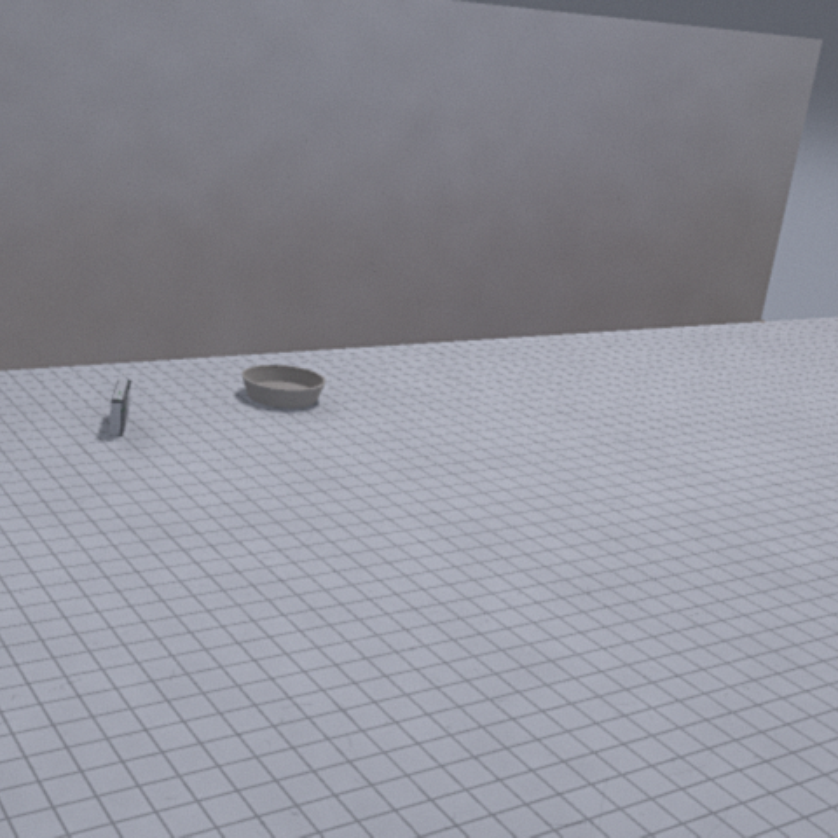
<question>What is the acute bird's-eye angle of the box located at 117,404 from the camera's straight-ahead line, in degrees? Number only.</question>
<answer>10</answer>
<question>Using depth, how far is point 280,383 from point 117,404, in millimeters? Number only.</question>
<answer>194</answer>
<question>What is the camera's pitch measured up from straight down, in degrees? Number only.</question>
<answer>72</answer>
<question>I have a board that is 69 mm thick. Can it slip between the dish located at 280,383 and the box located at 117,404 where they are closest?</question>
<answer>yes</answer>
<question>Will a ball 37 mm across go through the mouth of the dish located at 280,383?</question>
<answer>yes</answer>
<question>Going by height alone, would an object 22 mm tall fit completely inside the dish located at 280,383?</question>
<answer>no</answer>
